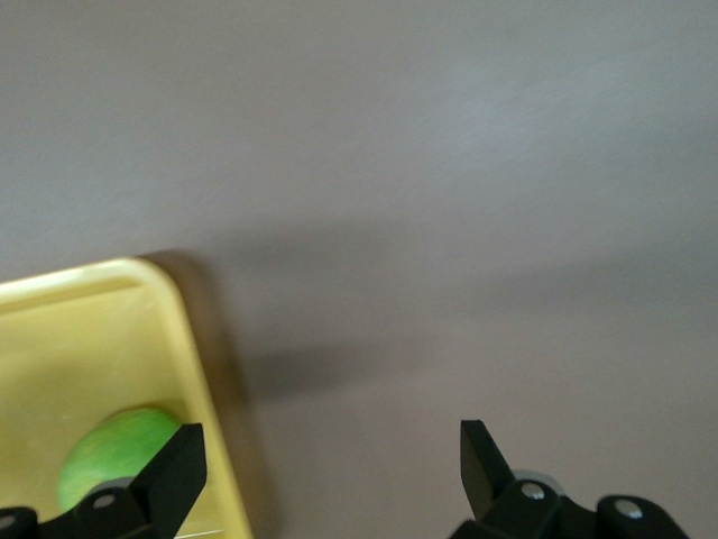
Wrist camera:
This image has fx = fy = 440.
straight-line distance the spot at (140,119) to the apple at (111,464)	0.232 meters.
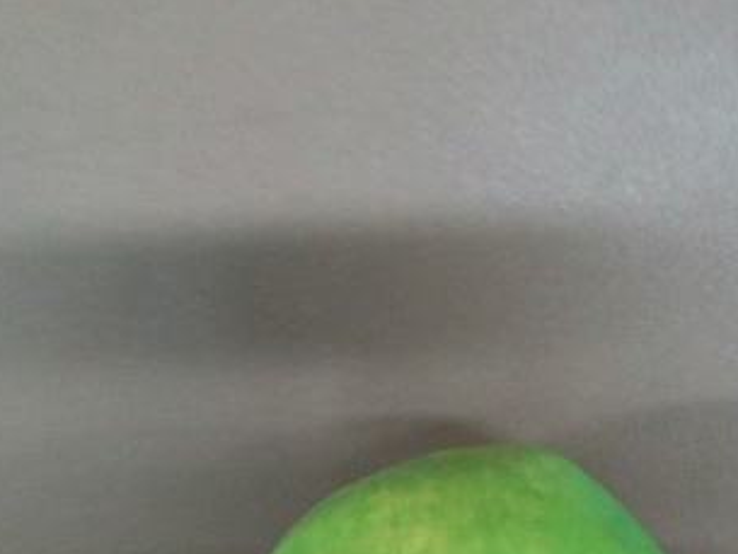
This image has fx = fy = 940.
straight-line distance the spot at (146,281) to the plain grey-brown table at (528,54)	0.099 meters.
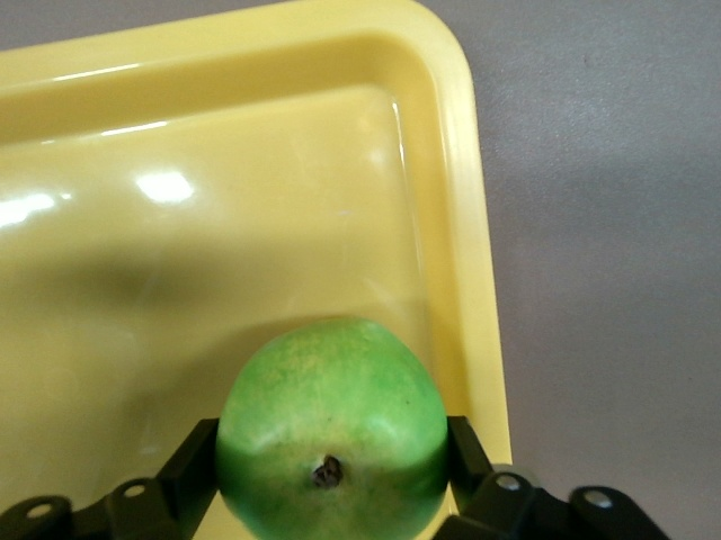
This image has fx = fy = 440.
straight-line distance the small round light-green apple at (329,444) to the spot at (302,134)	0.120 meters.
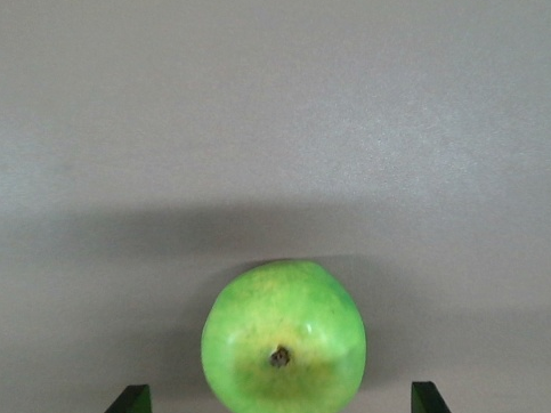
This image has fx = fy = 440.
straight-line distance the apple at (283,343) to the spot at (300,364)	0.011 meters.
